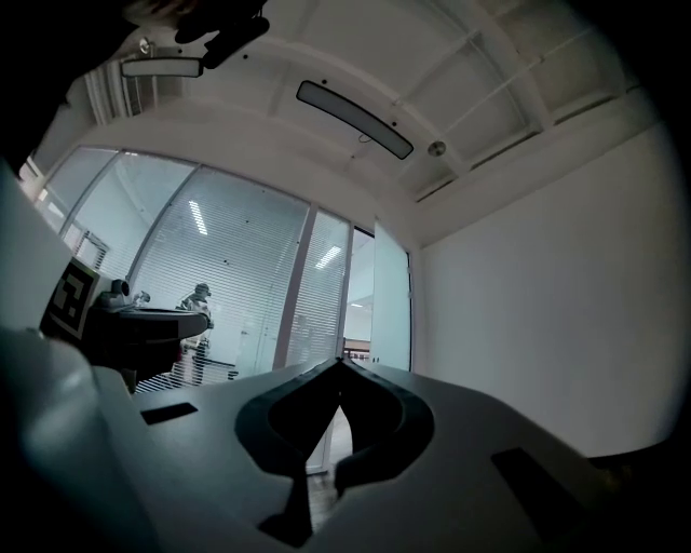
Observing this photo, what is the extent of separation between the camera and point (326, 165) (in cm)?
180.2

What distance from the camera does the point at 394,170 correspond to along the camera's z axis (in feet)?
7.603

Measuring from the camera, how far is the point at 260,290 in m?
1.074

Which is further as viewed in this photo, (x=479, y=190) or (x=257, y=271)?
(x=479, y=190)

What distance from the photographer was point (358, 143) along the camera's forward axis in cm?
191.5

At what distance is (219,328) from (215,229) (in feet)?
2.334

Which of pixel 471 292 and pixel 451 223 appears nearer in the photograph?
pixel 471 292

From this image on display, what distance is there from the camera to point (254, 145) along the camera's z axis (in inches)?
53.09

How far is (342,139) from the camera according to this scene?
1891 millimetres

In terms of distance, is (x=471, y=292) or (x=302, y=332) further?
(x=471, y=292)

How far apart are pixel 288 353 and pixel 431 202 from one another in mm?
2981

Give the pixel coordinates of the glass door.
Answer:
(391, 307)

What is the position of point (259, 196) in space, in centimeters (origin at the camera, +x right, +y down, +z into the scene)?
(-73.9, -70.9, 124.4)

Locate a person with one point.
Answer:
(201, 301)

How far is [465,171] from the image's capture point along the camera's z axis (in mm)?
1889

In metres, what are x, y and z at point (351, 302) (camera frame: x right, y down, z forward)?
(0.066, 0.241, 1.496)

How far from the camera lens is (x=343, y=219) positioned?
1.684m

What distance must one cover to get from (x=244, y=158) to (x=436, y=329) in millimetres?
2811

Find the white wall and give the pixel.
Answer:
[539, 301]

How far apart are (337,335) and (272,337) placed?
506 millimetres
